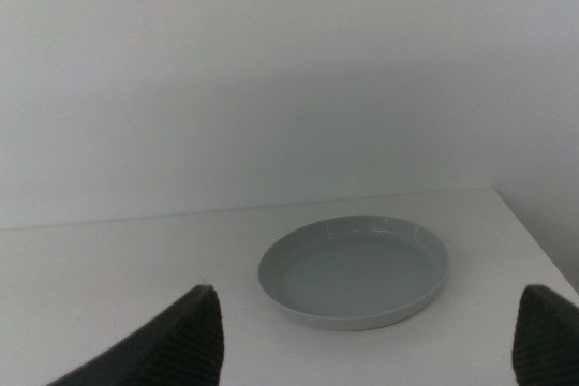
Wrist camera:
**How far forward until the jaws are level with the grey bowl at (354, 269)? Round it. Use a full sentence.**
The fingertips would draw level with the grey bowl after a forward move of 33 cm.

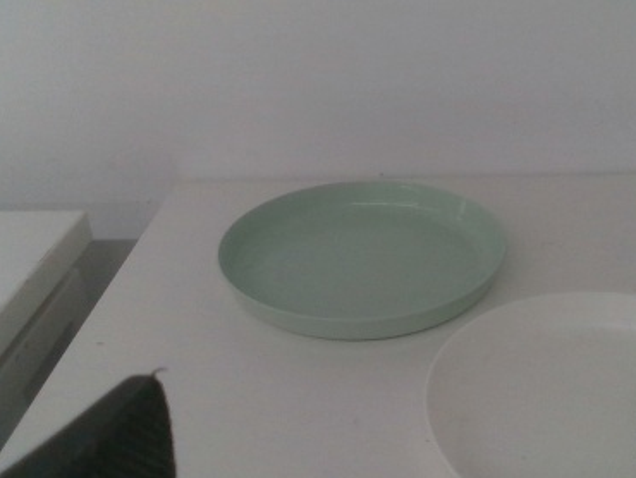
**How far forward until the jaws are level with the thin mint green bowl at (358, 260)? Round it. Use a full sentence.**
The fingertips would draw level with the thin mint green bowl after a forward move of 39 cm.

